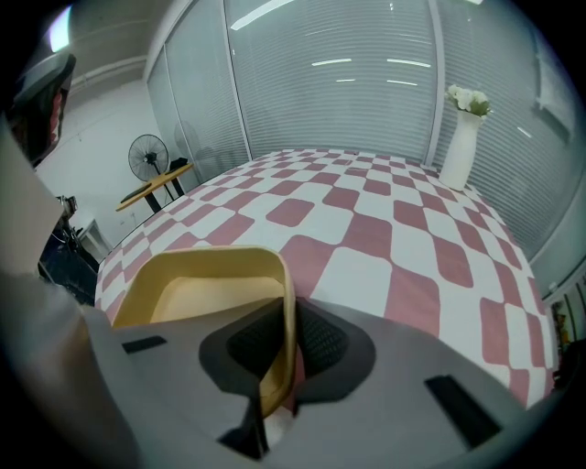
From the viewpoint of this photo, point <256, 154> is 92cm away.
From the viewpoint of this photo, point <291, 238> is 20cm away.
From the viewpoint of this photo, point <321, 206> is 25cm away.
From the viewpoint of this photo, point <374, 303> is 12cm away.
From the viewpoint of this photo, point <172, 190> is 217cm away.
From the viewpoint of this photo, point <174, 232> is 25cm away.
